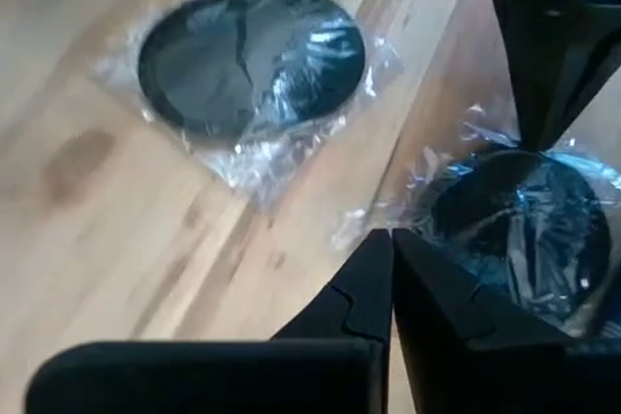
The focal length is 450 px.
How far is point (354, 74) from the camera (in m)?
0.201
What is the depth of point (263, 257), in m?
0.169
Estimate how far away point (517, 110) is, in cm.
20.0
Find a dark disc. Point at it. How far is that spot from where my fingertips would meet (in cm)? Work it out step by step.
Where the fingertips would meet: at (397, 243), depth ≈ 10.9 cm
Dark disc: at (252, 58), depth ≈ 19.2 cm
Forward = object depth - fingertip depth = 19.2 - 10.9 = 8.3 cm
Right of the fingertips ≈ -5.4 cm
Down from the fingertips ≈ -6.6 cm
Total distance = sqrt(forward^2 + right^2 + down^2) = sqrt(8.3^2 + (-5.4)^2 + (-6.6)^2) = 11.9 cm
